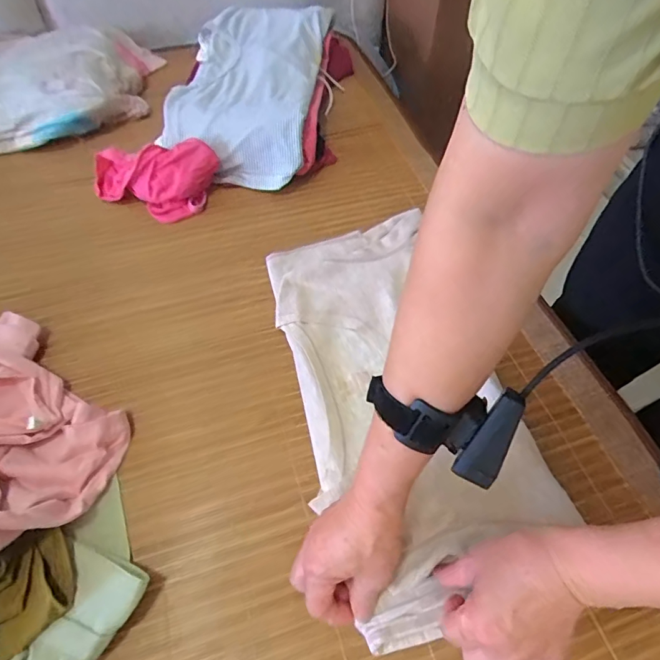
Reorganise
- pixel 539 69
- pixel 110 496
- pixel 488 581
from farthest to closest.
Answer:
1. pixel 110 496
2. pixel 488 581
3. pixel 539 69

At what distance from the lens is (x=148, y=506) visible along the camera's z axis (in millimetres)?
442

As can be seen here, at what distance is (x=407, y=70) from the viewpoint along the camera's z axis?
116.1 cm

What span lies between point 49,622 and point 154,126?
79.7 cm

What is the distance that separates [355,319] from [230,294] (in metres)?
0.171

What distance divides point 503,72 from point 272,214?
1.701ft

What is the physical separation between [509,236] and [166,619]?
41.2 cm

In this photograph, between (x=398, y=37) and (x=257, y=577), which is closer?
(x=257, y=577)

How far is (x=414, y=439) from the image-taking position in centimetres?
30.5

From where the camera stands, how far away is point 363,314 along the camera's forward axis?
1.839 feet

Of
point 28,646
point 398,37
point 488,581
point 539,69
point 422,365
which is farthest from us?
point 398,37

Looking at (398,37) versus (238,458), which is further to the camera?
(398,37)

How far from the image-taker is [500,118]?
0.686 ft

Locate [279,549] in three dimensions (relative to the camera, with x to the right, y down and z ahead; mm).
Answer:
(-48, 206, 423)

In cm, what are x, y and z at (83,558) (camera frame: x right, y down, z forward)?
(-22.1, 20.5, 40.6)

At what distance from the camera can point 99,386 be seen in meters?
0.519

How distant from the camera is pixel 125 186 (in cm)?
66.1

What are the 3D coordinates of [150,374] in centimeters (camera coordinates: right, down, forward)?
(-20.9, 5.2, 52.7)

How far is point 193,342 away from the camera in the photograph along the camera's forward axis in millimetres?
551

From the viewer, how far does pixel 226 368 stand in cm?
53.0

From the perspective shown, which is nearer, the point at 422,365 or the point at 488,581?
the point at 422,365

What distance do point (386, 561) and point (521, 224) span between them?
10.29 inches

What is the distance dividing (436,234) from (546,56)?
0.324ft
